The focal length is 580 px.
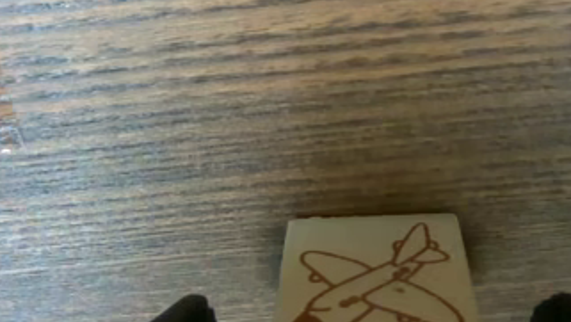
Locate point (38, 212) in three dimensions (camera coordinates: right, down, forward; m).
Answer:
(-0.044, 0.009, 0.114)

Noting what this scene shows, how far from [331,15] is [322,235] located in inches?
1.49

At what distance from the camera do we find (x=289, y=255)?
98 mm

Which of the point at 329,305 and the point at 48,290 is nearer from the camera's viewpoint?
the point at 329,305

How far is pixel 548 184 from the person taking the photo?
97mm

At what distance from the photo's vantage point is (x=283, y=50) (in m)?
0.090

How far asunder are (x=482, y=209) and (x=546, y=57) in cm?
3.1

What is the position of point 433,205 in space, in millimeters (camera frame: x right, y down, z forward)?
(27, 8, 103)

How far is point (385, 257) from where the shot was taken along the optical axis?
9.4cm

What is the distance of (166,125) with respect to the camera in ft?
0.329

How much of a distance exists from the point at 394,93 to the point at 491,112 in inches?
0.66

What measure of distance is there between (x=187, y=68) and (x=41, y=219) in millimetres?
43

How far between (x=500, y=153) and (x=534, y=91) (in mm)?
13

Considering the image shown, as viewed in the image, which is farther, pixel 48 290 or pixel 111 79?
pixel 48 290

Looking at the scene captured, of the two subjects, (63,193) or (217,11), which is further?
(63,193)

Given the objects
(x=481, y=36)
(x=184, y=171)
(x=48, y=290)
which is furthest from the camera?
(x=48, y=290)

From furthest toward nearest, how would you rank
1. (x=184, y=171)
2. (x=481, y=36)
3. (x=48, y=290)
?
(x=48, y=290) → (x=184, y=171) → (x=481, y=36)

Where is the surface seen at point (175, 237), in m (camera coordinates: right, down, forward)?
(-0.020, 0.014, 0.113)

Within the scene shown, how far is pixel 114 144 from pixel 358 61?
0.044m

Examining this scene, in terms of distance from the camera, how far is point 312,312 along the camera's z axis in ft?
0.283

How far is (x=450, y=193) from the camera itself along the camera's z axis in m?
0.101

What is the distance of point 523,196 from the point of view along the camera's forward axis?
0.099 meters

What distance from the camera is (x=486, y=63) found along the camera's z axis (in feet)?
0.284
